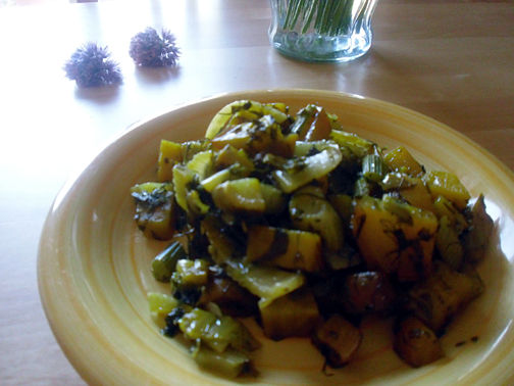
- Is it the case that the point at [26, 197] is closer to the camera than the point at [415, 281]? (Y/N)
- N
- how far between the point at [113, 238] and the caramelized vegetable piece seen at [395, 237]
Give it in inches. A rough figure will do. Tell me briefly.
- Looks like 5 in.
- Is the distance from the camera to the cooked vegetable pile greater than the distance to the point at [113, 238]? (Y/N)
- N
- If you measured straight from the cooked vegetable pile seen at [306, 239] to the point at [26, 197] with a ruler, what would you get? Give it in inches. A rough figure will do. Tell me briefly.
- It's about 7 in.
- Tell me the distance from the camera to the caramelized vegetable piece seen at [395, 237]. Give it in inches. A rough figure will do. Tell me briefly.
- Looks like 10 in.
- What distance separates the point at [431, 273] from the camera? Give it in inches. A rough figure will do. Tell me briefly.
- About 10 in from the camera.
